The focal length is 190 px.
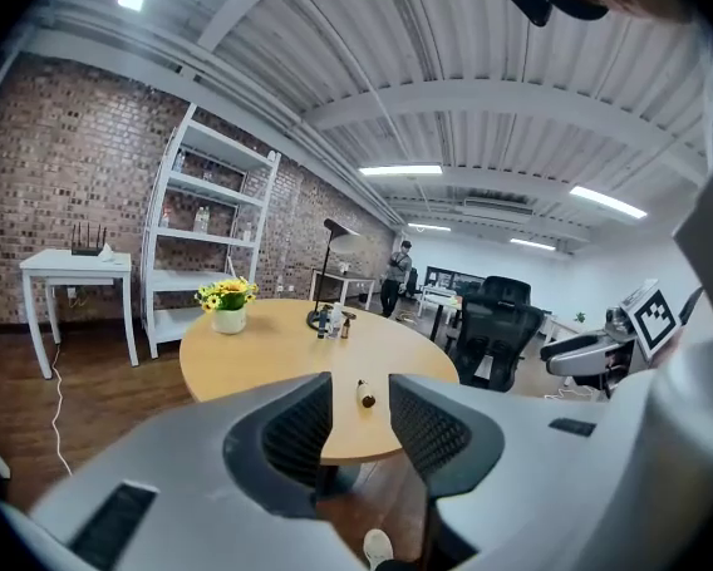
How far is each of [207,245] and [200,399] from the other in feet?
7.292

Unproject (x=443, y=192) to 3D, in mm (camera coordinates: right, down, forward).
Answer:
(1964, -2086, 3753)

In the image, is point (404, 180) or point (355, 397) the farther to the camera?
point (404, 180)

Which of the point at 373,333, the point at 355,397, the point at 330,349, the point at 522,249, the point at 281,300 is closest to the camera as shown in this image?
the point at 355,397

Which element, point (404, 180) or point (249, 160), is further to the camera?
point (404, 180)

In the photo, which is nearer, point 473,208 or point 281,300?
point 281,300

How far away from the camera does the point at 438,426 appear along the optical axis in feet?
0.219

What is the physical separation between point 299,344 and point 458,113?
2.807m

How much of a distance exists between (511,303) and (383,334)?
78.8 centimetres

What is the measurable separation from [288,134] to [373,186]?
8.302 ft

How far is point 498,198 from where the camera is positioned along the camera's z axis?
320.8 centimetres

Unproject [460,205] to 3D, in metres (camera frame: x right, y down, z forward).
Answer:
(2.374, -1.832, 3.795)

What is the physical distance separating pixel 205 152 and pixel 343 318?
7.227 feet

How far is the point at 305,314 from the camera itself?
0.934 metres

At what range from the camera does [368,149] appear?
2826 mm

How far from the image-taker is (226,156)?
1491 millimetres

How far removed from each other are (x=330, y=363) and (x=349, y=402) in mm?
168

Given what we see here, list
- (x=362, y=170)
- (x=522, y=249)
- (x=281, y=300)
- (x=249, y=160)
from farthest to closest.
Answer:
(x=522, y=249)
(x=362, y=170)
(x=249, y=160)
(x=281, y=300)

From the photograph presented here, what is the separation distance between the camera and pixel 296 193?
2.756 m

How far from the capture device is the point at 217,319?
0.540m

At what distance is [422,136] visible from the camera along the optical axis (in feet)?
7.258

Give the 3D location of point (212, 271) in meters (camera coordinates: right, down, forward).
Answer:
(-1.735, -0.151, 1.975)

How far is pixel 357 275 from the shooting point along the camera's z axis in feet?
12.992
